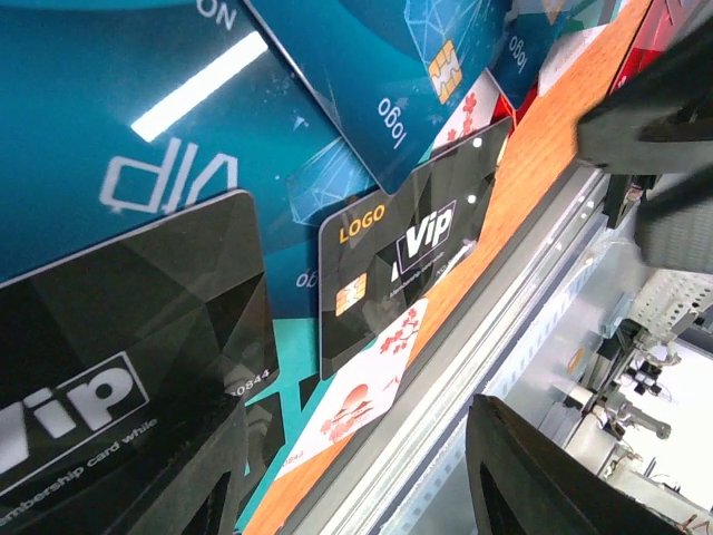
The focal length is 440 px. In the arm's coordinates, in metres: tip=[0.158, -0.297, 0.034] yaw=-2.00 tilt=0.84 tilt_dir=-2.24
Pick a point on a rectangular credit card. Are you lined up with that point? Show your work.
Rectangular credit card: at (390, 67)
Where the gripper would land if lowered straight down: (290, 363)
Error right in the picture ~ 0.025 m
Error up in the picture ~ 0.065 m
Picture right, in the arm's axes = (cos(yaw), sin(yaw)) = (cos(-2.00), sin(-2.00)) = (-0.416, -0.909)
Picture up, in the arm's axes = (-sin(yaw), cos(yaw)) = (0.909, -0.416)
Move = error right * picture right + error up * picture up = 0.025 * (-0.416, -0.909) + 0.065 * (0.909, -0.416) = (0.049, -0.050) m
Goal = tip + move = (0.158, -0.297) + (0.049, -0.050) = (0.207, -0.347) m
Length of the move = sqrt(0.049**2 + (-0.050)**2) = 0.070 m
Lined up (within 0.02 m)? 0.070 >= 0.02, so no
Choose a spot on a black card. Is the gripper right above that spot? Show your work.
Black card: at (125, 333)
Where the gripper would land if lowered straight down: (290, 363)
Error right in the picture ~ -0.032 m
Error up in the picture ~ 0.034 m
Picture right, in the arm's axes = (cos(yaw), sin(yaw)) = (cos(-2.00), sin(-2.00)) = (-0.416, -0.909)
Picture up, in the arm's axes = (-sin(yaw), cos(yaw)) = (0.909, -0.416)
Move = error right * picture right + error up * picture up = -0.032 * (-0.416, -0.909) + 0.034 * (0.909, -0.416) = (0.044, 0.015) m
Goal = tip + move = (0.158, -0.297) + (0.044, 0.015) = (0.202, -0.282) m
Length of the move = sqrt(0.044**2 + 0.015**2) = 0.046 m
Lined up (within 0.02 m)? 0.046 >= 0.02, so no
